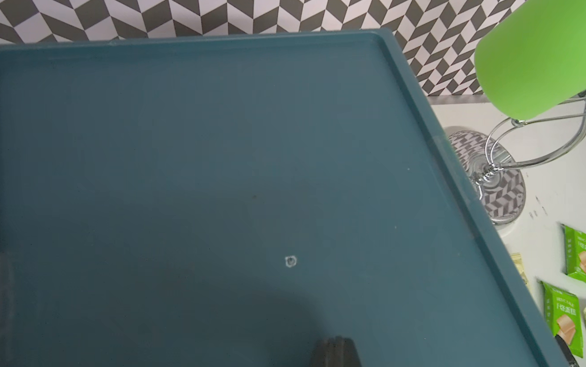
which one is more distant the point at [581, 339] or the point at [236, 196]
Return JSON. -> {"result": "point at [581, 339]"}
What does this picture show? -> It shows a mostly bare dark teal surface with a raised rim, with a bright green object on a shiny metal stand and some green packets beside it.
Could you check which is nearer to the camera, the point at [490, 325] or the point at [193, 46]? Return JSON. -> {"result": "point at [490, 325]"}
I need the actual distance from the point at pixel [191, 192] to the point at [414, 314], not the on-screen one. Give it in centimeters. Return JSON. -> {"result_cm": 9.2}
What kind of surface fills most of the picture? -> A dark teal, tray-like surface with a raised rim
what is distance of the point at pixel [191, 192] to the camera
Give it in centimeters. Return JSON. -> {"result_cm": 11.6}
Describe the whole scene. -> A dark teal surface with a raised rim takes up most of the view, nearly empty apart from a small pale ring-shaped mark or object. To its right, on a white surface, are a bright green object on a shiny metal stand and some green packets. A black, white and grey geometric pattern runs along the top, and a dark gripper tip shows at the bottom edge.
